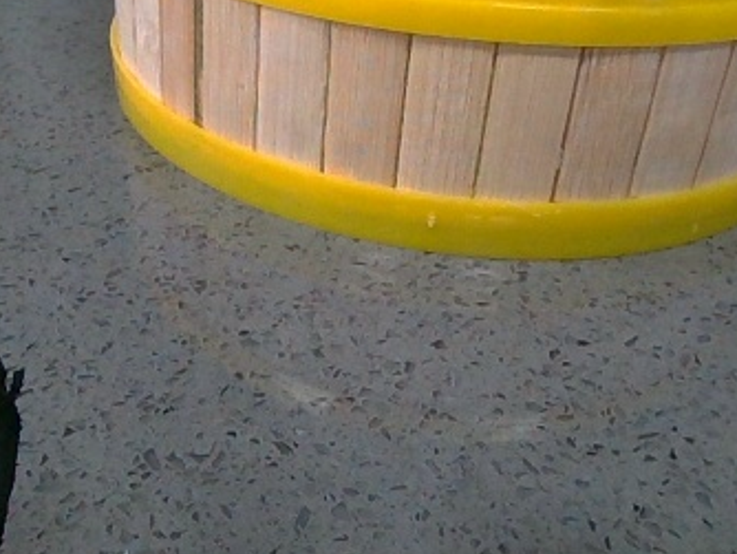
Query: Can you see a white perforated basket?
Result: No.
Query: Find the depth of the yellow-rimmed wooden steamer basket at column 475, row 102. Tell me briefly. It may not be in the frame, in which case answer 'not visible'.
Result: Roughly 19.1 cm.
